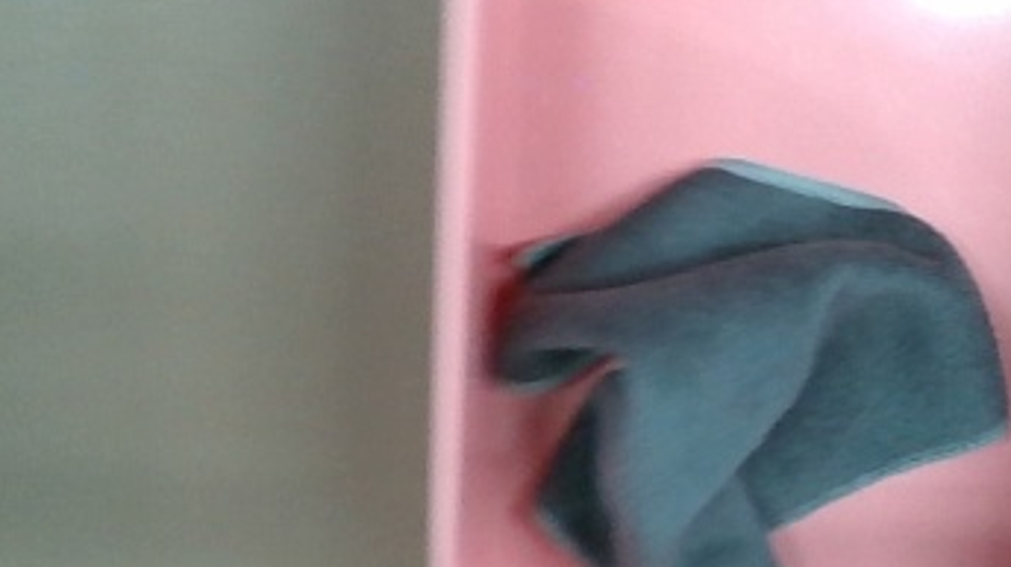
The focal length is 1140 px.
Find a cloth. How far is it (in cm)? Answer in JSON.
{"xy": [783, 345], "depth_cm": 35.6}
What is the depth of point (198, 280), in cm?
39.6
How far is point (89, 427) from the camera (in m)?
0.41
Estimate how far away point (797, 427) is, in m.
0.40
